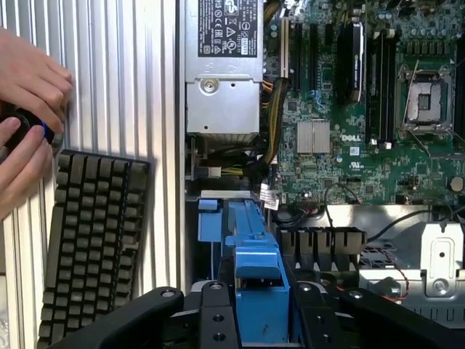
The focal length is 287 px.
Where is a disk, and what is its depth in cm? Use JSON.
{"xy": [259, 280], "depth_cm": 12.0}
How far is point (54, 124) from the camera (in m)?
0.380
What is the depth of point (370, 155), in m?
0.398
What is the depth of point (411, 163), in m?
0.400
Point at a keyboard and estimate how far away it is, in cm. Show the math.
Pixel: (91, 240)
Edge pixels: (48, 248), (137, 259)
Apparent size = √((137 − 48)² + (259 − 248)²) = 90 px
True size ≈ 12.2 cm
Distance = focal length × true size / apparent size = 287 × 12.2 / 90 = 38.9 cm
